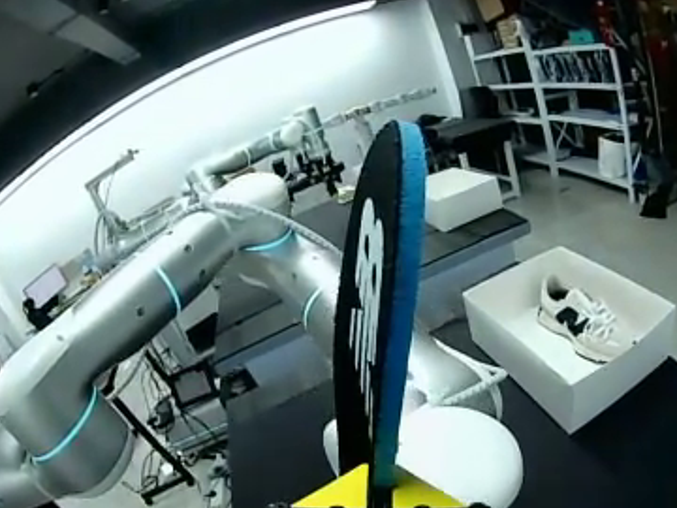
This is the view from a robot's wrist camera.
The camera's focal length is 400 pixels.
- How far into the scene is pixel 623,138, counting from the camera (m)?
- 2.879m.
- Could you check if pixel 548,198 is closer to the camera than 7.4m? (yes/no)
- Yes.
